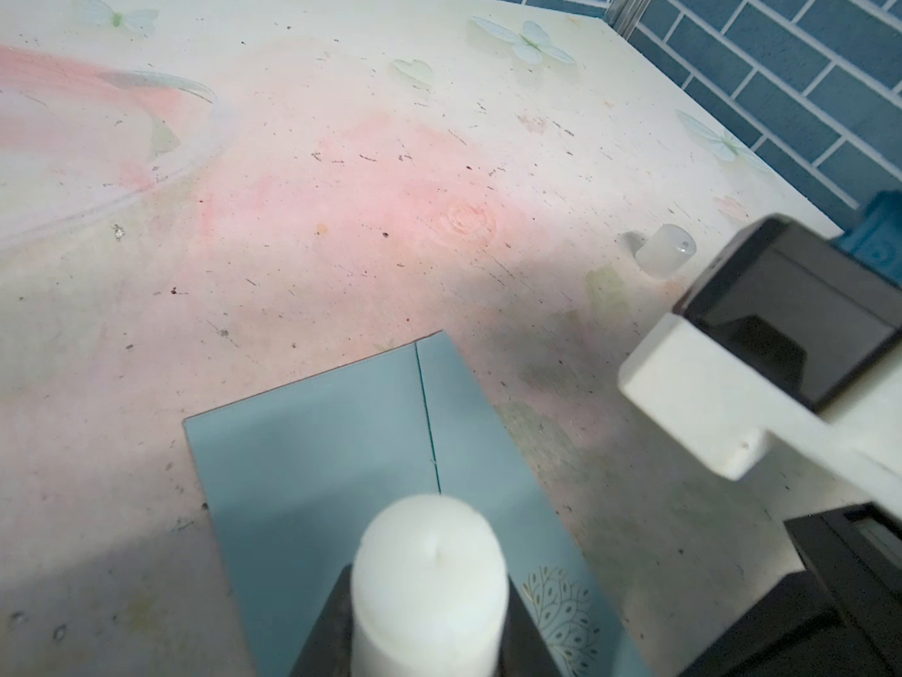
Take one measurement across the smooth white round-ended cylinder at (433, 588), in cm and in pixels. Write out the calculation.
Physical span ~ 2.6 cm
Opposite edges: (350, 588), (508, 588)
Span in pixels = 508 - 350 = 158 px
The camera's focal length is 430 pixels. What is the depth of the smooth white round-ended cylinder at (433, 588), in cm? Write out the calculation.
Distance = focal length * physical span / span in pixels = 430 * 2.6 / 158 = 7.1 cm
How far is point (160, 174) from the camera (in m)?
0.205
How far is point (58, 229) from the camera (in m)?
0.174
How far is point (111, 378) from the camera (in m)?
0.149
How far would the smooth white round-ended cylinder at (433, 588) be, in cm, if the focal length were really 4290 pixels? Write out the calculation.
Distance = focal length * physical span / span in pixels = 4290 * 2.6 / 158 = 70.6 cm
